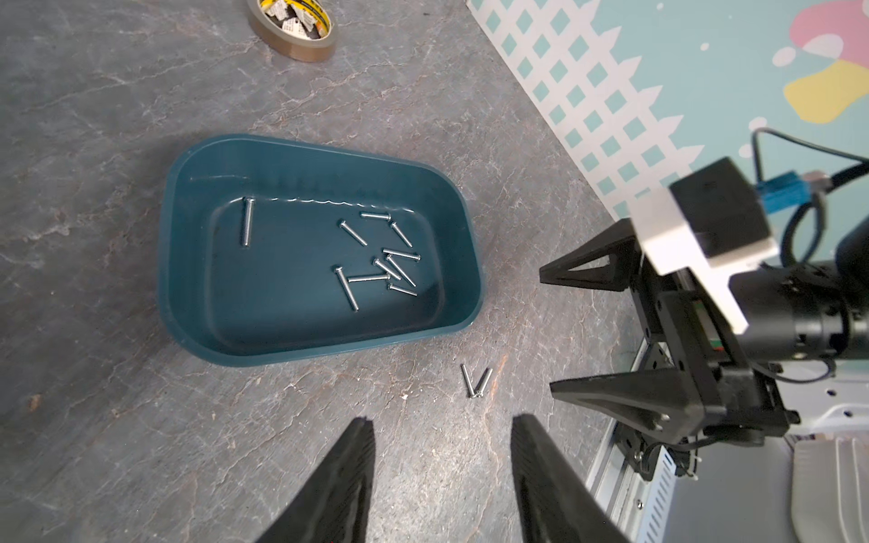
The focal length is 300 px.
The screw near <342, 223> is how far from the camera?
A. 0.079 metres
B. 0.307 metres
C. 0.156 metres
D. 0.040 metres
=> B.
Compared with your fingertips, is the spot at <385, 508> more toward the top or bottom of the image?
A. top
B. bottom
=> B.
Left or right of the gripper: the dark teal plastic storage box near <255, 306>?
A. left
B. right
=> A.
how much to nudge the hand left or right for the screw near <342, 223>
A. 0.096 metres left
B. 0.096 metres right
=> A.
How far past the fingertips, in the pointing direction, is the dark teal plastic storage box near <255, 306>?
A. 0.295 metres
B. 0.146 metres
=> B.
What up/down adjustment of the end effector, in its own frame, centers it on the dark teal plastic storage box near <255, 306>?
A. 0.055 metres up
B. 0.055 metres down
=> B.
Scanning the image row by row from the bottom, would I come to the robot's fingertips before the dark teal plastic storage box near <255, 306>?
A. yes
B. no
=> A.
